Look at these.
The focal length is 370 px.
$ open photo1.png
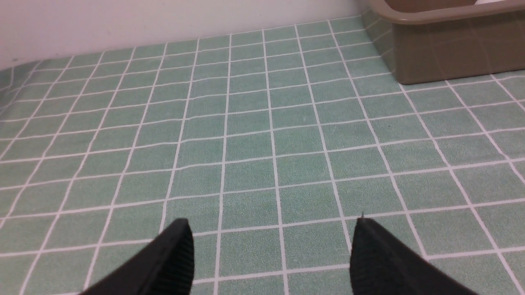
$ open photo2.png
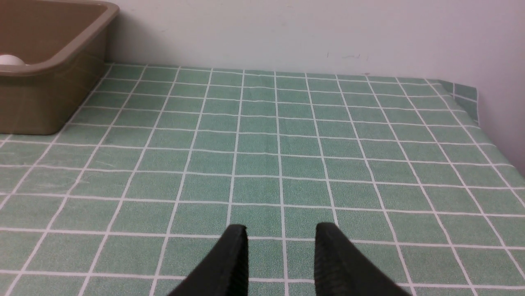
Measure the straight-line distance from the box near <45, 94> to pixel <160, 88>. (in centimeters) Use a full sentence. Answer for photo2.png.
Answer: The Euclidean distance from the box near <45, 94> to pixel <160, 88> measures 16.4 cm.
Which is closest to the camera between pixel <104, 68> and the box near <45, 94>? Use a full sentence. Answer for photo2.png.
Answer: Between pixel <104, 68> and the box near <45, 94>, the lens is nearest to the box near <45, 94>.
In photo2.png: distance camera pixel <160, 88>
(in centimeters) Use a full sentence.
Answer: Pixel <160, 88> has a depth from the camera of 51.3 cm.
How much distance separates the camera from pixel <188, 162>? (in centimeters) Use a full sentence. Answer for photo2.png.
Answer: Seen from the camera, pixel <188, 162> lies at a depth of 38.6 cm.
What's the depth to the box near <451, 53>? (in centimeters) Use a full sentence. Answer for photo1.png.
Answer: The picture puts the box near <451, 53> at a depth of 38.6 cm.
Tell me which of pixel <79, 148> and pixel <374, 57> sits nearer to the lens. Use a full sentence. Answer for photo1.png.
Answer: Of pixel <374, 57> and pixel <79, 148>, the one nearer the lens is pixel <79, 148>.
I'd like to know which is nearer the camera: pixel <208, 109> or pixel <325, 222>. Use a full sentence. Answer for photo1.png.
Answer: Comparing how far pixel <208, 109> and pixel <325, 222> are from the camera, the nearer is pixel <325, 222>.
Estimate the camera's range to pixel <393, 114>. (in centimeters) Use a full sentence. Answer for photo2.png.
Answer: Along the camera's viewing axis, pixel <393, 114> is 50.5 cm out.
